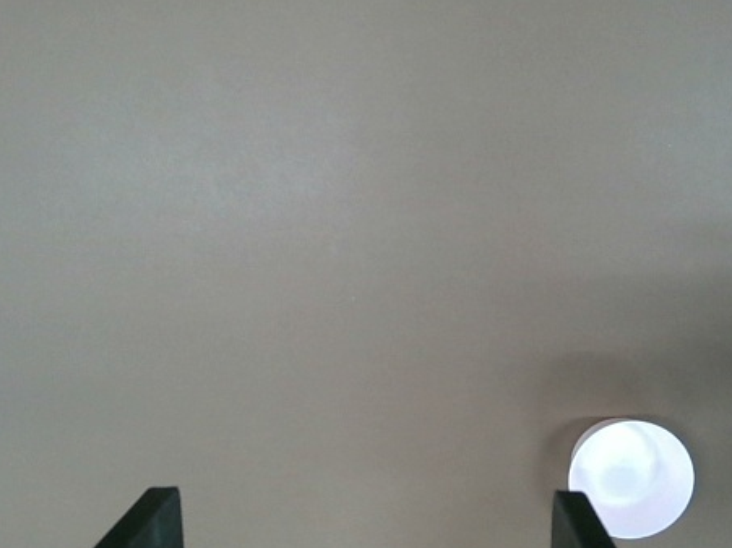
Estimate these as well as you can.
[request] Compare the depth of the surface at [145, 420] and the surface at [658, 115]. Which is farther?
[reply] The surface at [145, 420]
[request] Could you check if the surface at [460, 44] is closer to the camera than 0.3 metres?
[reply] No
[request] Find the depth of the surface at [299, 310]. Roughly is fine.
[reply] 0.65 metres
[request] If I drew a straight line from the surface at [299, 310] to the surface at [18, 124], how long would it be? Roughly is fine.
[reply] 0.34 metres
[request] Could you estimate how far the surface at [18, 124] is from the camera? Roughly is fine.
[reply] 0.66 metres
[request] Give me the range from the camera to the surface at [714, 287]. Roughly is fine.
[reply] 0.60 metres
